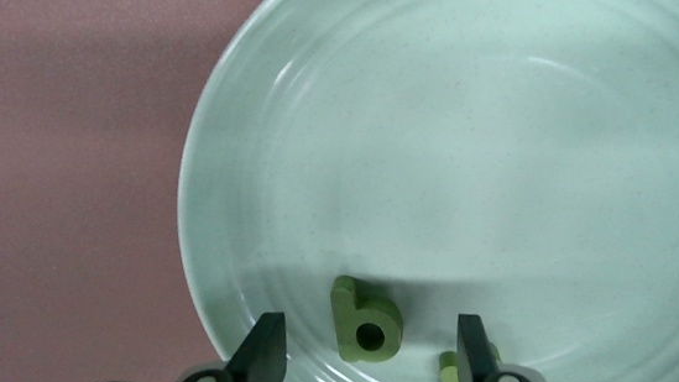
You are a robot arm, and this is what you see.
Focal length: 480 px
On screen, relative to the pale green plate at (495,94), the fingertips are lower.
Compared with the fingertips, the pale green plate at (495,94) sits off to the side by 4.0cm to the right.
